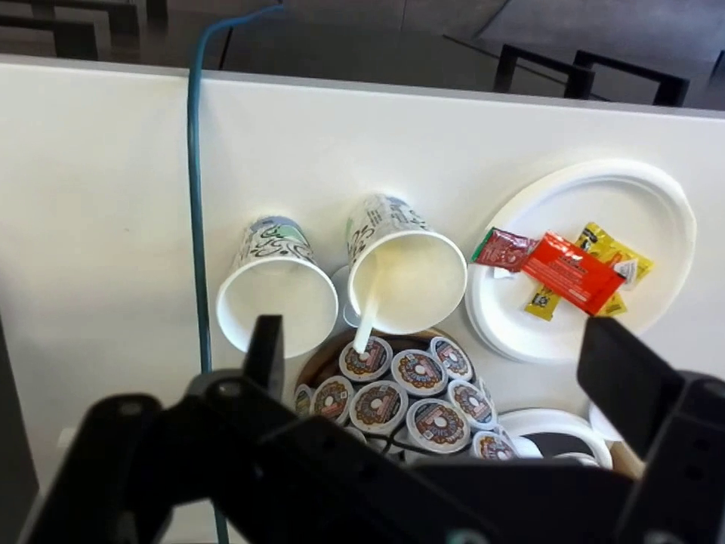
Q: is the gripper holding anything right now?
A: No, its jaws look empty
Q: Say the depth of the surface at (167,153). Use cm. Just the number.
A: 43.7
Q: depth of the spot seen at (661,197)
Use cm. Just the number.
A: 52.2
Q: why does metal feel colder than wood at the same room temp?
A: Metal conducts heat away from your skin faster than wood does.
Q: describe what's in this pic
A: A black gripper is over a white table with paper cups, a bunch of coffee pods, condiment packets on a white plate, and a blue-green cable.
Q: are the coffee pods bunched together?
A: Yes, they're in a cluster
